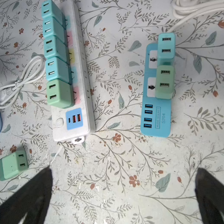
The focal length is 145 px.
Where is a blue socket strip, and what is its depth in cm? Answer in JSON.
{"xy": [156, 122], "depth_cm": 24.0}
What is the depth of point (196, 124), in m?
0.254
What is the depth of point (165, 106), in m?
0.243
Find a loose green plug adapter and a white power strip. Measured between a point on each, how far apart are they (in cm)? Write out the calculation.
Loose green plug adapter: pixel (12, 163), depth ≈ 30.1 cm
White power strip: pixel (81, 92), depth ≈ 28.5 cm
Gap in the image plane ≈ 20.2 cm
Depth gap = 30.1 - 28.5 = 1.6 cm
Straight-line distance = √(gap in the image plane² + depth gap²) = √(20.2² + 1.6²) = 20.3 cm
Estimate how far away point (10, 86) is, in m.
0.352
